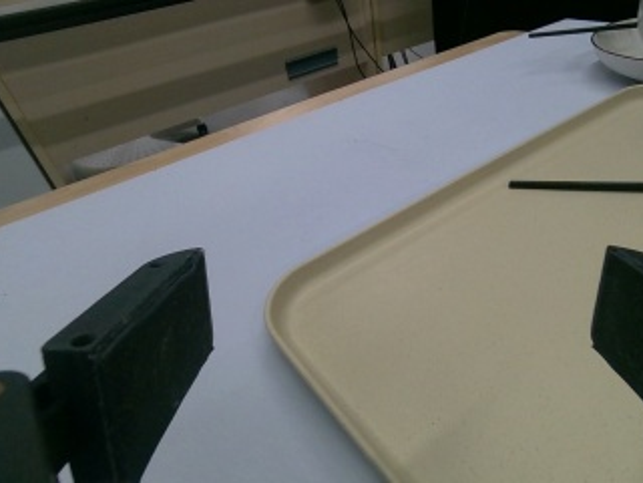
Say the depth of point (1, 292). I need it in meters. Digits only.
0.283

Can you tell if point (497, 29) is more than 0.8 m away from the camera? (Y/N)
Y.

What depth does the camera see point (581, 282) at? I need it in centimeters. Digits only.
19.9

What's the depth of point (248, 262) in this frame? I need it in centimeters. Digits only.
26.3

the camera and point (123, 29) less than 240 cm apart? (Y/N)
Y.

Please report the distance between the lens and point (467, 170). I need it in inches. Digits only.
12.0

